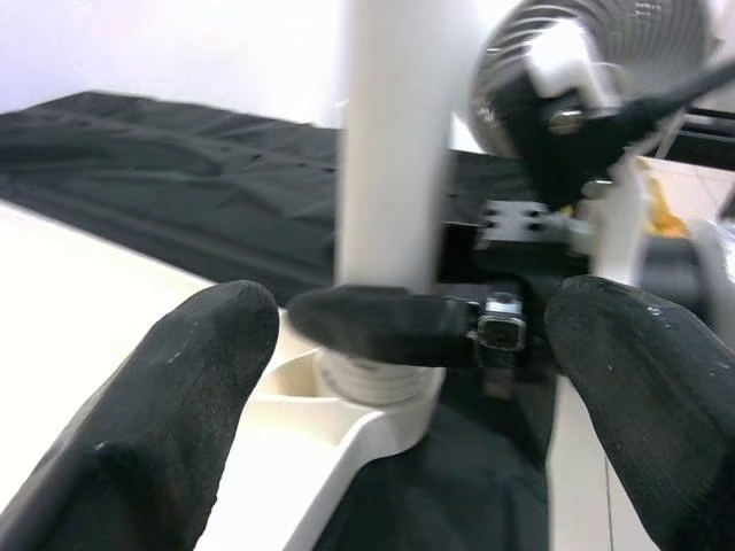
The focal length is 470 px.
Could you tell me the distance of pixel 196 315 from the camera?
7.6 centimetres

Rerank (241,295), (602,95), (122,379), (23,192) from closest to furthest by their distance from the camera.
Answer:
(122,379)
(241,295)
(602,95)
(23,192)

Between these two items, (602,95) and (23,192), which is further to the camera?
(23,192)

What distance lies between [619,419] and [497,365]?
2.41 inches

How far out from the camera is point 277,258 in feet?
1.016

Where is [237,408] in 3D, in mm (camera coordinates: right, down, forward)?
(-24, 22, 81)

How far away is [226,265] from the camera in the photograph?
0.300 m

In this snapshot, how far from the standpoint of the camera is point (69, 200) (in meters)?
0.356

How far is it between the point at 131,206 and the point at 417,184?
11.32 inches

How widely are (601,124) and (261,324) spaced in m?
0.096

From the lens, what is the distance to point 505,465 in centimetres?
20.5

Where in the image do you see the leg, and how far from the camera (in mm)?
(395,137), 139 mm

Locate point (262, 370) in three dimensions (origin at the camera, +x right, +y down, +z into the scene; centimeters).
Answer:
(-2.3, 1.8, 9.4)

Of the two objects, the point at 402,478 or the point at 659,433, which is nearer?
the point at 659,433

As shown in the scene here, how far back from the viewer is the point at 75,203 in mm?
351

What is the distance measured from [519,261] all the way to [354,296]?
2.15 inches

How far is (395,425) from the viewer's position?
19.4cm

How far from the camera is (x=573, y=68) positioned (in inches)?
4.55
